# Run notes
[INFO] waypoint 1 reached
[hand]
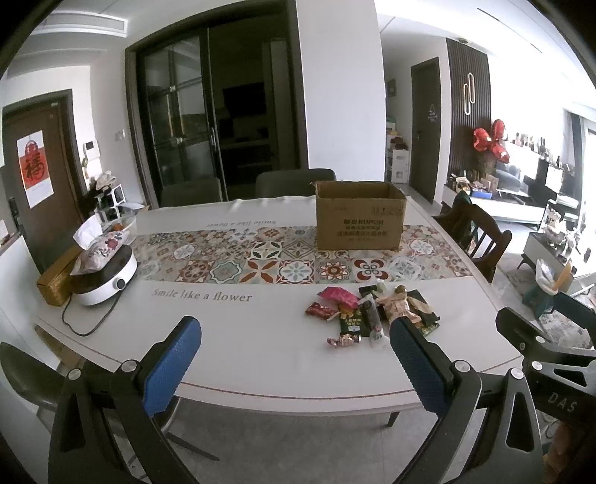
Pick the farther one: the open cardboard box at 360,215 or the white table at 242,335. the open cardboard box
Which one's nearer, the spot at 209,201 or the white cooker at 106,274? the white cooker at 106,274
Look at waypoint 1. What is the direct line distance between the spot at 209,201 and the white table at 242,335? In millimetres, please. 836 mm
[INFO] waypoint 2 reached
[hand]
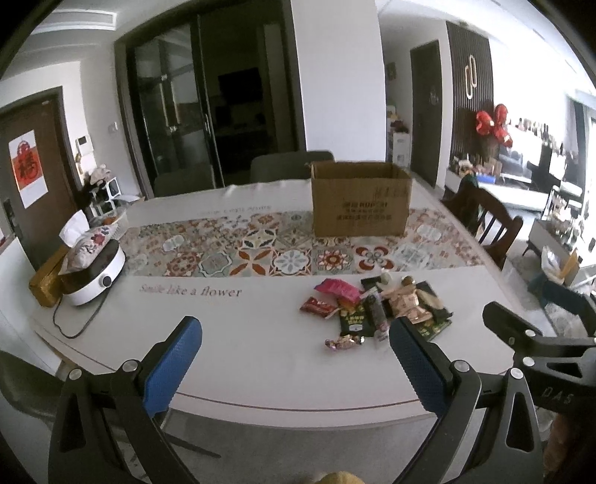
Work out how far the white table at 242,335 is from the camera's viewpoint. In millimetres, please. 350 mm
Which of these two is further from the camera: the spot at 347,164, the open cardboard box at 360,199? the spot at 347,164
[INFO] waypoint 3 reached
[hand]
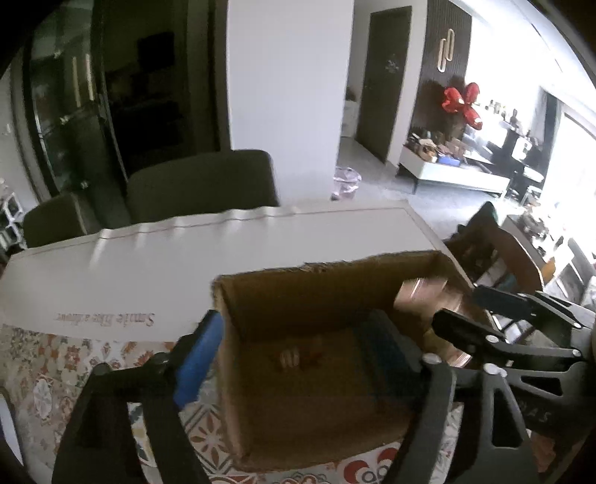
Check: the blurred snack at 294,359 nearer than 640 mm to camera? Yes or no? yes
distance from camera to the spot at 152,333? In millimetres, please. 282 mm
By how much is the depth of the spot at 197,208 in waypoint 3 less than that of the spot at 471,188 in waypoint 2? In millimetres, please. 193 mm
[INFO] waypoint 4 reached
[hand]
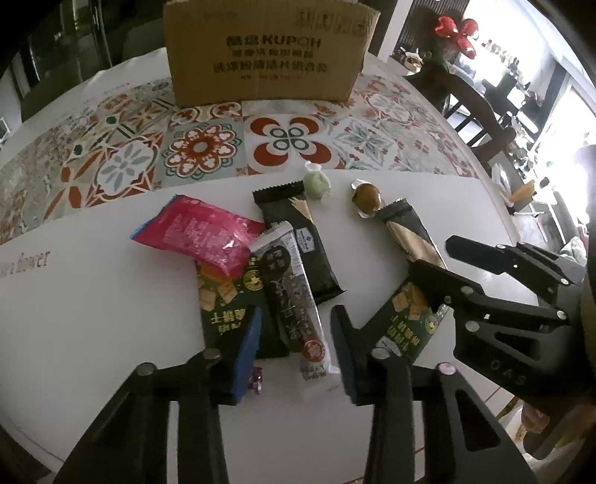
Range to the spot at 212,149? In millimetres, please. 197 mm
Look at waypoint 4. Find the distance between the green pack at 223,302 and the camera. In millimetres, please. 133 mm
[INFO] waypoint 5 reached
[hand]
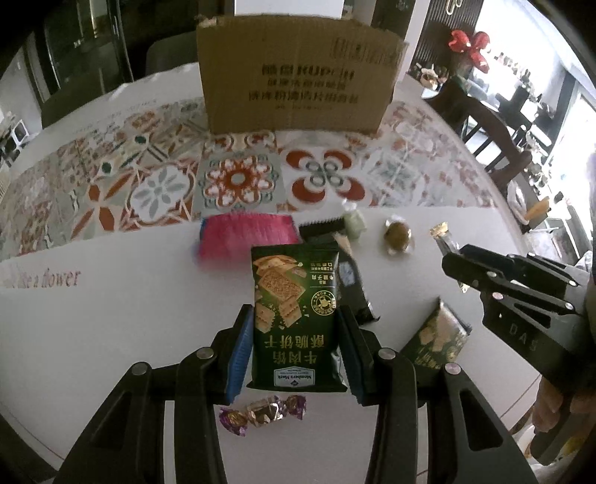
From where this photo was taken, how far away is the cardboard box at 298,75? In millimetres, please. 193 mm
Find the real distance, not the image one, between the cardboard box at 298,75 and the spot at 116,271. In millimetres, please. 272 mm
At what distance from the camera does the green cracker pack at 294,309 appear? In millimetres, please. 111 mm
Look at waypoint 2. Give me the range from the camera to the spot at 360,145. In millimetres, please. 1491 mm
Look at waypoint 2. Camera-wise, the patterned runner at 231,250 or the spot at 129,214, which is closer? the patterned runner at 231,250
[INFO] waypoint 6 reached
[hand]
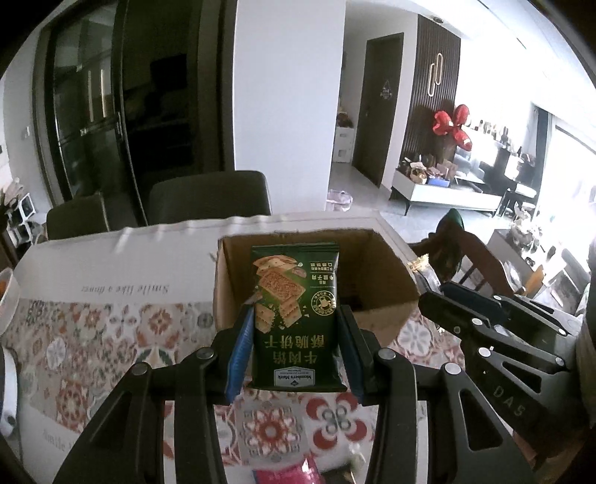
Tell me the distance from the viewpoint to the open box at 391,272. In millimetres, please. 300 mm
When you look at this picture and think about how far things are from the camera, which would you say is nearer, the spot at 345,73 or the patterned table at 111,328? the patterned table at 111,328
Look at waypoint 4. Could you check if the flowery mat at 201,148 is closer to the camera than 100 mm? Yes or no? no
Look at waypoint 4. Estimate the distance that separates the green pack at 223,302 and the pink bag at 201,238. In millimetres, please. 41 mm
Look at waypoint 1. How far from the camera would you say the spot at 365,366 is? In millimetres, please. 323 mm
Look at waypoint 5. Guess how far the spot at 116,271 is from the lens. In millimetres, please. 164 mm
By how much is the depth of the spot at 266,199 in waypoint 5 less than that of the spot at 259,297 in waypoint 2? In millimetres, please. 207 mm
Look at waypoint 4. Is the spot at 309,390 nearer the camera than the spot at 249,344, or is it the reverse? the spot at 249,344
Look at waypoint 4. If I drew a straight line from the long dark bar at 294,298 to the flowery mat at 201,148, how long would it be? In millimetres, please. 172 mm
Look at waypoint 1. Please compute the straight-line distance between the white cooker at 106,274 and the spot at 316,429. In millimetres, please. 966 mm
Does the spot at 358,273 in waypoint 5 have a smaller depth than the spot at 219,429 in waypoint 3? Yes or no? yes
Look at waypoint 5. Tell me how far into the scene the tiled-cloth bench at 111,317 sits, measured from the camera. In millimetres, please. 146 mm
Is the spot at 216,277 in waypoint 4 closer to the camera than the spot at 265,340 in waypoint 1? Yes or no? yes
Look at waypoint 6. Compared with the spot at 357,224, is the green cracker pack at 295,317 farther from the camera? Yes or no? no
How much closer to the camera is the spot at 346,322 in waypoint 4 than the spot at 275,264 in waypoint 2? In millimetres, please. 391 mm
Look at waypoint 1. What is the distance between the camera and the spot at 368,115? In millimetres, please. 1384 mm
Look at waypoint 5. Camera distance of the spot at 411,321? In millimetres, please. 166 mm
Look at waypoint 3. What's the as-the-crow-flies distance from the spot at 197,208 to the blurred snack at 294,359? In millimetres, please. 394 mm
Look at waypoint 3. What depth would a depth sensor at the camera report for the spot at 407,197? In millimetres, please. 2000 mm
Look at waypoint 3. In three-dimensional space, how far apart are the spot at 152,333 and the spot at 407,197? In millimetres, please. 2260 mm
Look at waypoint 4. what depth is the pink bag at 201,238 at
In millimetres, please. 131 mm
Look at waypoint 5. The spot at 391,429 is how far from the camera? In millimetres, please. 43 mm
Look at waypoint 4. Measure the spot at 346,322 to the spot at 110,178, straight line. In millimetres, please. 252 mm
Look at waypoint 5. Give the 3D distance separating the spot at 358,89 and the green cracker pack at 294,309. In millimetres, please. 256 mm
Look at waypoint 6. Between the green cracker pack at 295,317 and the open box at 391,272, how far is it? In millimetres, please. 234 mm
